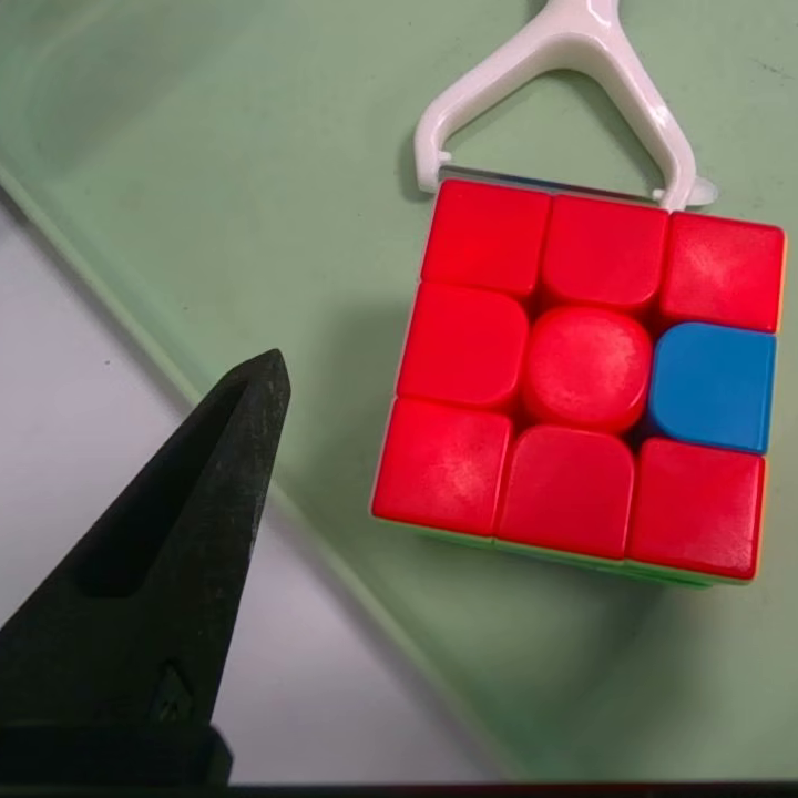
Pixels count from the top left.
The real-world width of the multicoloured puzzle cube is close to 5.4 centimetres.
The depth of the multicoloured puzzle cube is 10.4 centimetres.
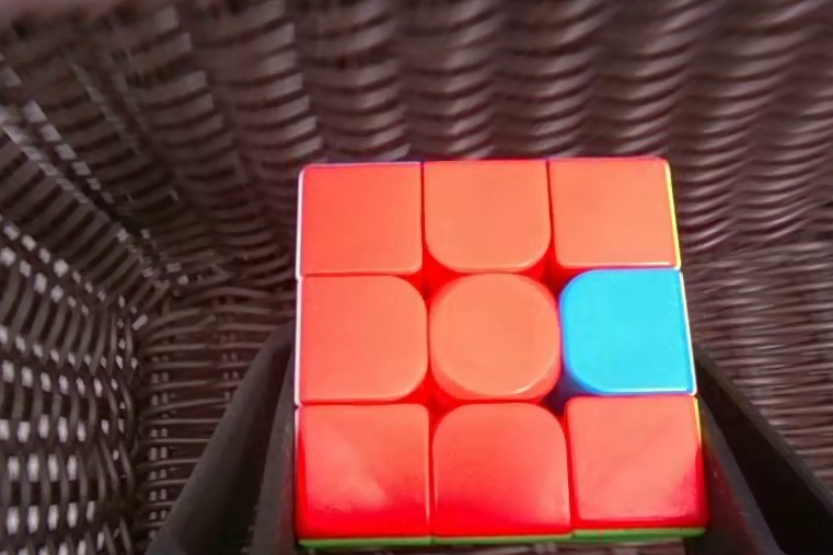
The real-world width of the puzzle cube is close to 2.0 centimetres.
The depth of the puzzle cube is 10.7 centimetres.
